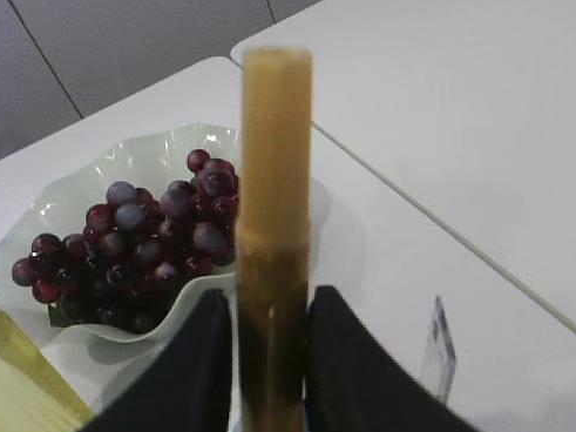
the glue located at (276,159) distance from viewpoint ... 96 mm.
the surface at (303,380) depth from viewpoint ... 116 mm.
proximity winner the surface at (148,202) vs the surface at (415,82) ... The surface at (148,202).
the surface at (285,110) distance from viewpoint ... 93 mm.
